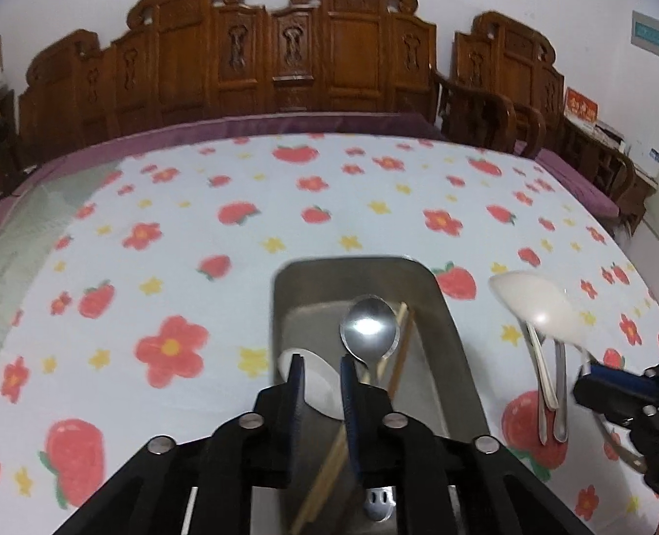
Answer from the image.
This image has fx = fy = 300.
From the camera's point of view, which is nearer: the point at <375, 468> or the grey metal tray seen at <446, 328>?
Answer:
The point at <375, 468>
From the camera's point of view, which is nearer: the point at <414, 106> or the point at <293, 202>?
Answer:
The point at <293, 202>
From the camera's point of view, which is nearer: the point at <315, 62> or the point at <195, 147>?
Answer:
The point at <195, 147>
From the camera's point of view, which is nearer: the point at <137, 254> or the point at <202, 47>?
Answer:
The point at <137, 254>
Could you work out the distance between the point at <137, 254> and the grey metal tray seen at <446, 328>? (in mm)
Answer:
329 mm
